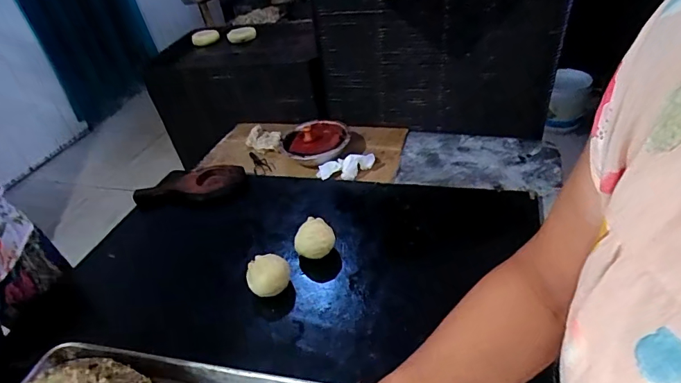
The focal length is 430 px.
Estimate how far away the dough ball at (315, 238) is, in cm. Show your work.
Endpoints: (313, 216), (313, 259)
True span: about 8.1 cm
Apparent span = 259 - 216 = 43 px
Depth = focal length * true span / apparent span = 430 * 8.1 / 43 = 81.0 cm
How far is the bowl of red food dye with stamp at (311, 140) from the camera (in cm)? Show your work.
Endpoints: (284, 152), (347, 126)
True span: about 17.8 cm
Apparent span = sqrt((347 - 284)^2 + (152 - 126)^2) = 68 px
Depth = focal length * true span / apparent span = 430 * 17.8 / 68 = 112.6 cm
